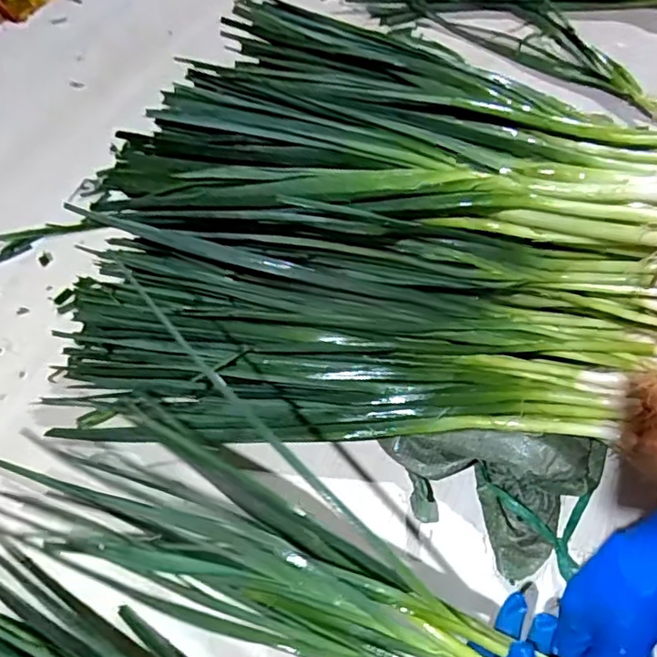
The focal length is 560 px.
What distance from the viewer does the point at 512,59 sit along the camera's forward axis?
87.8cm

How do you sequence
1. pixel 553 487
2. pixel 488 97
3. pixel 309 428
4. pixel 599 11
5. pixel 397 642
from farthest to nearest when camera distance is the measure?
pixel 599 11, pixel 488 97, pixel 309 428, pixel 553 487, pixel 397 642

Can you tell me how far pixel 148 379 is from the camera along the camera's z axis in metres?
0.621

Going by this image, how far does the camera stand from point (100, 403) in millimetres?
623

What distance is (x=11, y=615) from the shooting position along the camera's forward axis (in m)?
0.502

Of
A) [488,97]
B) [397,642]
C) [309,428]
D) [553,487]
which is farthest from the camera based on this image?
[488,97]

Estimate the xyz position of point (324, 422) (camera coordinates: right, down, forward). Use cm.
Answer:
(0.0, 9.2, 54.0)

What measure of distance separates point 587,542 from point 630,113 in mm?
619

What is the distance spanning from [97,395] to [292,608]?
0.339m

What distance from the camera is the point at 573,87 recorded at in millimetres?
816

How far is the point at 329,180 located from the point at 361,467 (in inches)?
10.62

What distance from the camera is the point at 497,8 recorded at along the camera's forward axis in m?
0.958

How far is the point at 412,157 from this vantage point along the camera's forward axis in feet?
1.766

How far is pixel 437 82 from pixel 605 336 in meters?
0.323

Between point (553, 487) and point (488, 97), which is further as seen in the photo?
point (488, 97)

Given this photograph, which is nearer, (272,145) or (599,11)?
(272,145)

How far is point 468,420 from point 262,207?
0.907 ft

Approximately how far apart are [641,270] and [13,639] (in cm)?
60.4

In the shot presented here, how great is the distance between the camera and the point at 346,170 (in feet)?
1.814

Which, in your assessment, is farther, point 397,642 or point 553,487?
point 553,487

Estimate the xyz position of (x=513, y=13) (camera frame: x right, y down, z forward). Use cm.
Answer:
(30.9, -50.2, 94.8)

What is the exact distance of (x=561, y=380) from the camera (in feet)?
1.620

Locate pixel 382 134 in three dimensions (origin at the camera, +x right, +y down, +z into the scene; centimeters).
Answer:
(5.9, -18.2, 57.3)
